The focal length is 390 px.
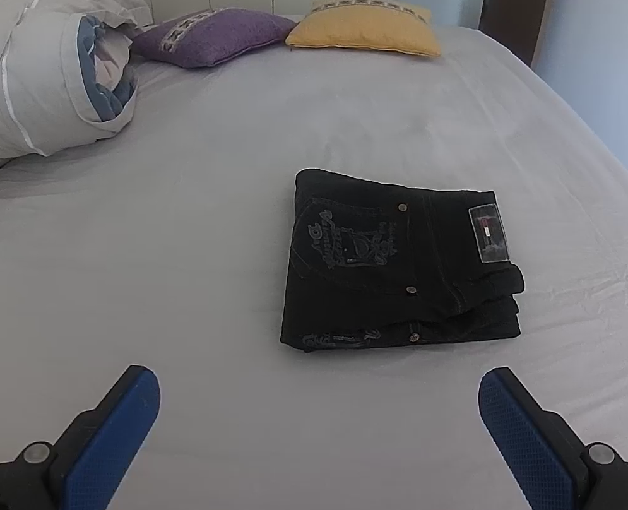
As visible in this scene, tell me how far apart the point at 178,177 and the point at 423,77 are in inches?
24.25

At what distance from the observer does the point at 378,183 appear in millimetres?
492

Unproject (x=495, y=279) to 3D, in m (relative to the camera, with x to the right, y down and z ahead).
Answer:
(0.192, 0.026, 0.383)

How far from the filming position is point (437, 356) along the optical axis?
363mm

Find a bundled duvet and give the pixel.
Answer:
(14, 67)

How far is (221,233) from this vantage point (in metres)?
0.469

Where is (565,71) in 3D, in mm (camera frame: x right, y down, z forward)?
(1314, -982, 1582)

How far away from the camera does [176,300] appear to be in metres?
0.402

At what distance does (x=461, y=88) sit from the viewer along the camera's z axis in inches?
31.76

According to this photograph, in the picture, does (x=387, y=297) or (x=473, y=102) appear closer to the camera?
(x=387, y=297)

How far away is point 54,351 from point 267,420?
24.7 centimetres

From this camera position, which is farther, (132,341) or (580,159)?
(580,159)

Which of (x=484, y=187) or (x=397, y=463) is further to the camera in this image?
(x=484, y=187)

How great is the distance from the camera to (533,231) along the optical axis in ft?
1.587

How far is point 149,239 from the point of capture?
0.458 meters

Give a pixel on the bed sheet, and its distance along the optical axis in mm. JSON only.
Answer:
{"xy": [204, 244], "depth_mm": 456}

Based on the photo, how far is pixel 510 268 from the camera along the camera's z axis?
38.1 centimetres

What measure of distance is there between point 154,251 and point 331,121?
388 mm

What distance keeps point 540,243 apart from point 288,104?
0.504 meters
